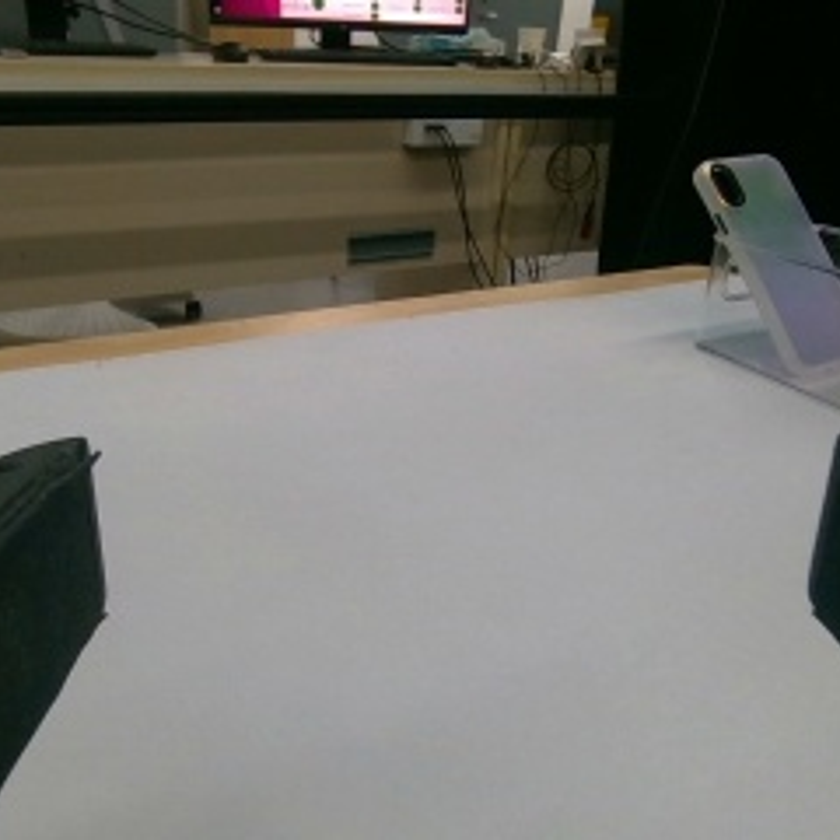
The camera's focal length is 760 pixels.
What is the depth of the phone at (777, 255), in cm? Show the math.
True size ≈ 14.9 cm
Endpoints: (730, 160), (836, 373)
Apparent size = √((836 − 730)² + (373 − 160)²) = 238 px
Depth = focal length × true size / apparent size = 760 × 14.9 / 238 = 47.6 cm
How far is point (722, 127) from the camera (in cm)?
130.0
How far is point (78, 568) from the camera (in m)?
0.086
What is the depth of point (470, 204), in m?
1.643
